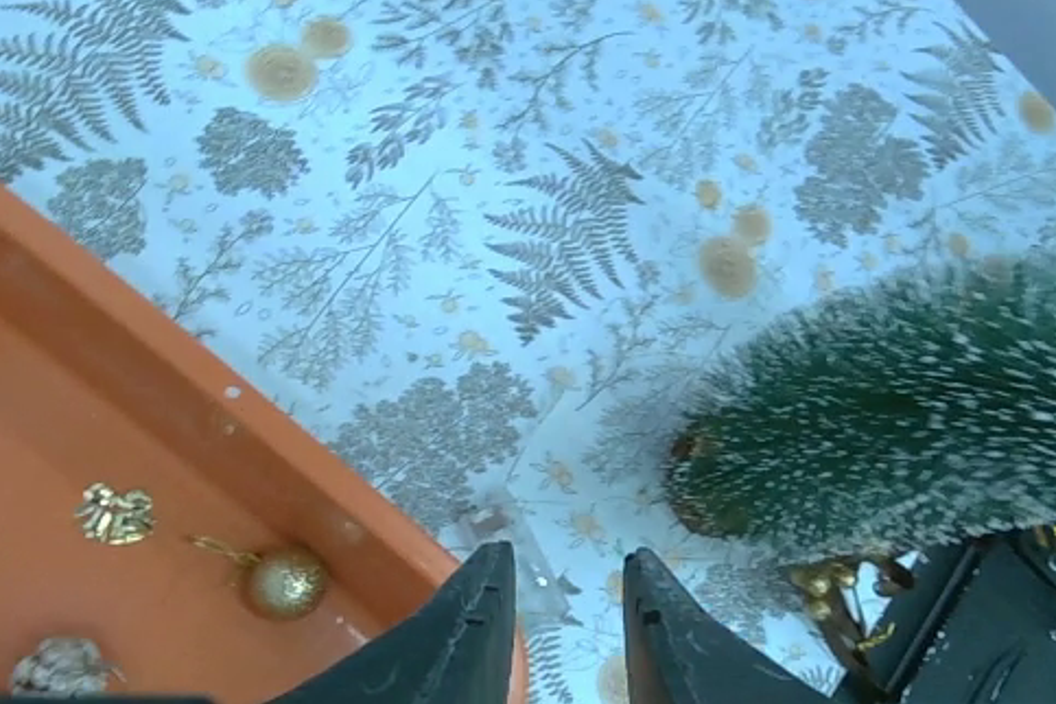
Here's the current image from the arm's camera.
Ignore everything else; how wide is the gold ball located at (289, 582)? Around 40 mm across.
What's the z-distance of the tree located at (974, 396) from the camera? About 239 mm.
